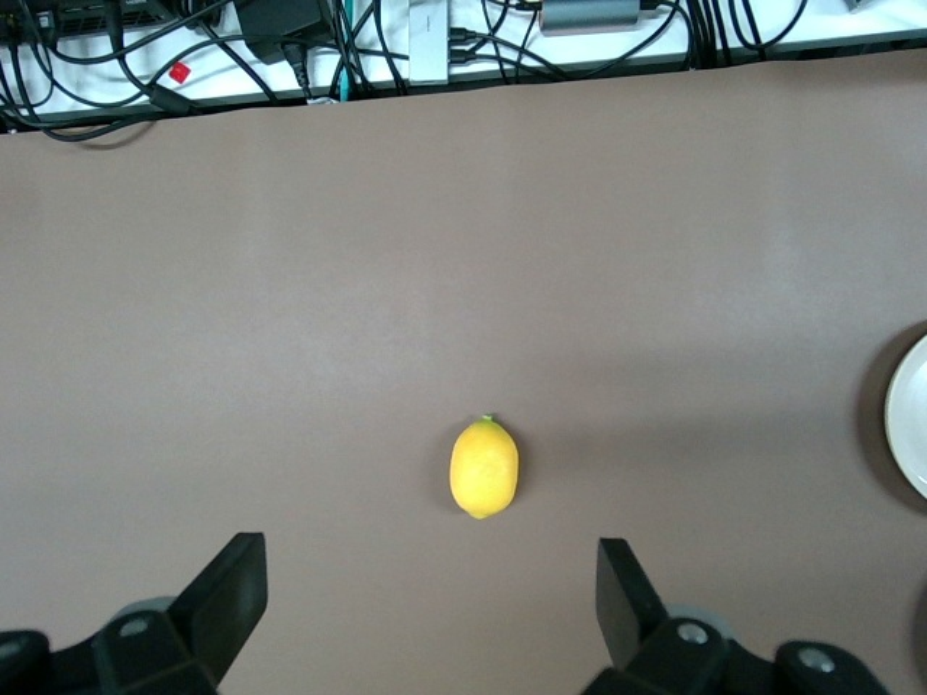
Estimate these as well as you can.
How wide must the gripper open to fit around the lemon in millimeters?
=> 59
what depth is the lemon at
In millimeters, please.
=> 491
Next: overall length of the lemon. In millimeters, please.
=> 90
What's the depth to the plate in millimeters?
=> 522
